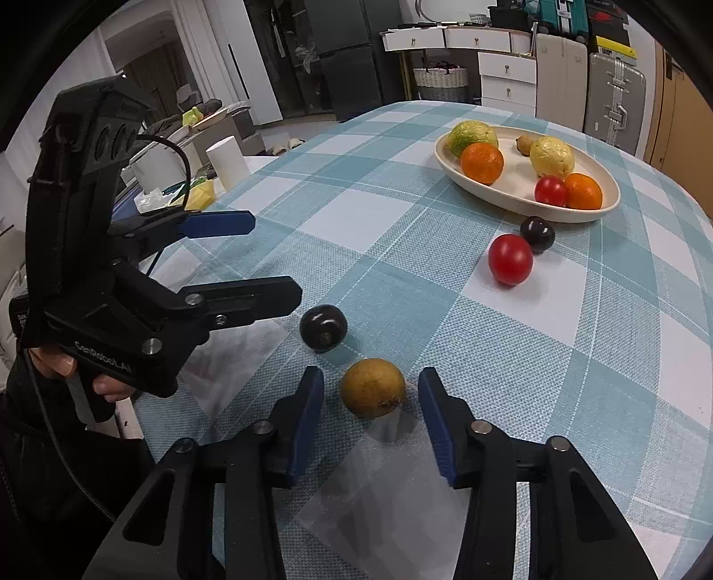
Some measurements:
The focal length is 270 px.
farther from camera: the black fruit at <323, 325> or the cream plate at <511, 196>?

cream plate

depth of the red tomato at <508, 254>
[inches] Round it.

5

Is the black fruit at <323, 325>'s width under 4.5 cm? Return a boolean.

true

